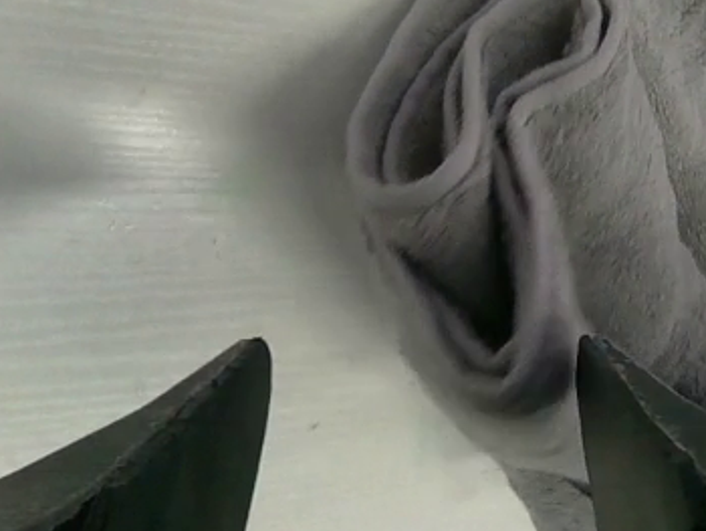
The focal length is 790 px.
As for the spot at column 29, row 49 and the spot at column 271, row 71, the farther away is the spot at column 271, row 71.
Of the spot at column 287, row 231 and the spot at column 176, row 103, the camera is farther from the spot at column 287, row 231.
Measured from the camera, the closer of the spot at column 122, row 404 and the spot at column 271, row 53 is the spot at column 271, row 53.
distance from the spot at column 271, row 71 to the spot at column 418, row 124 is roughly 1.5 inches
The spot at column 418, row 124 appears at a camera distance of 7.5 inches.
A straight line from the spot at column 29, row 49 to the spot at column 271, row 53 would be 2.0 inches long.
